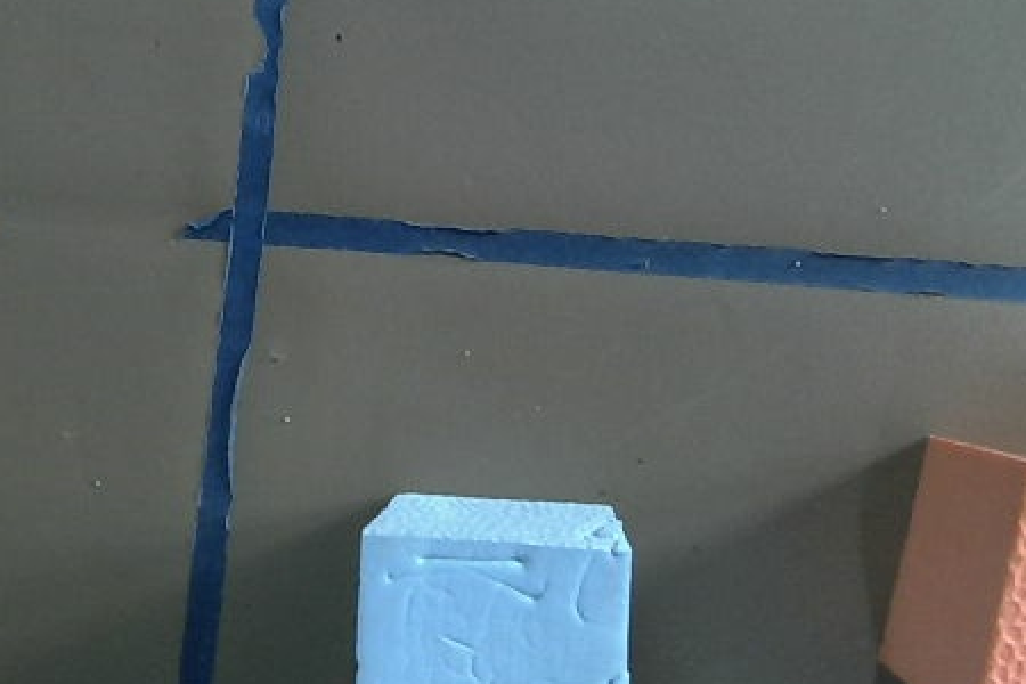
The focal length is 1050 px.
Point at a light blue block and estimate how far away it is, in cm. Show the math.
Position in the image: (493, 603)
Opposite edges: (357, 639), (626, 650)
Size in the image = sqrt((626 - 357)^2 + (650 - 639)^2) = 269 px
Physical size: about 5.6 cm
Depth = focal length * physical size / size in the image = 1050 * 5.6 / 269 = 21.9 cm
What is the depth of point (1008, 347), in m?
0.282
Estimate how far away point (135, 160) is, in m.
0.308
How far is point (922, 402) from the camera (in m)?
0.283
